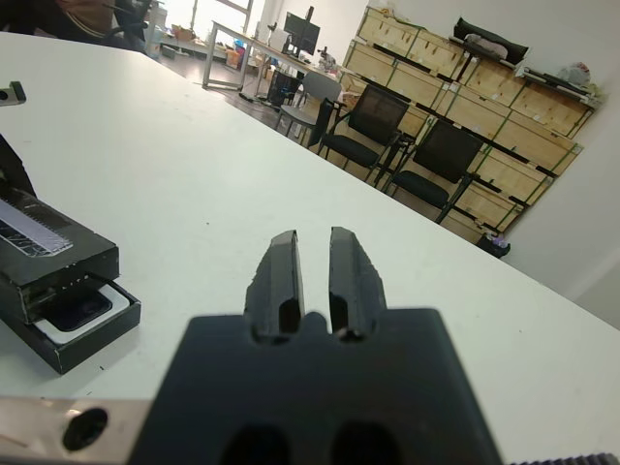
Q: Farther one, pixel column 259, row 222 or pixel column 536, row 40?
A: pixel column 536, row 40
Q: How far does the camera sit from pixel column 519, row 186? No need to be exact.
A: 2569 millimetres
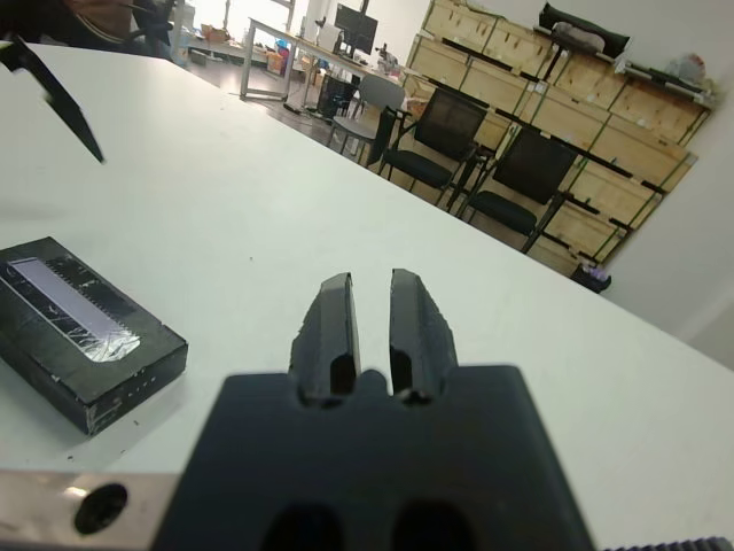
Q: Farther one, pixel column 286, row 350 or pixel column 159, row 425?
A: pixel column 286, row 350
Q: How far does the camera sit from pixel column 716, row 83? No need to be exact.
A: 2319 millimetres
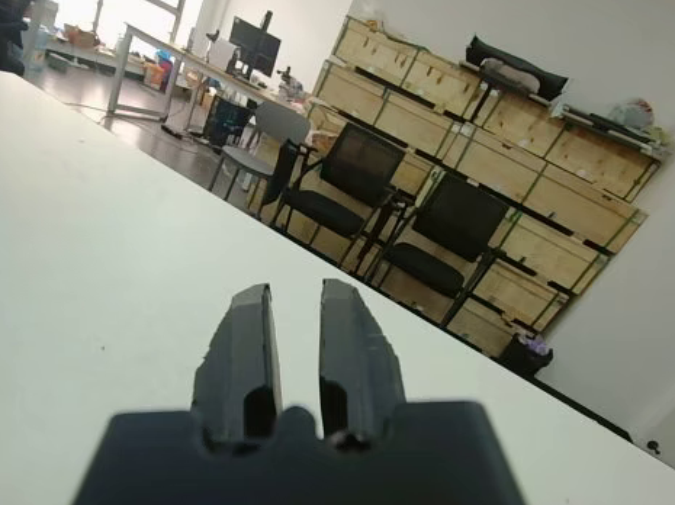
Q: How far does the camera sit from pixel column 465, row 160? No need to be exact.
A: 2988 millimetres
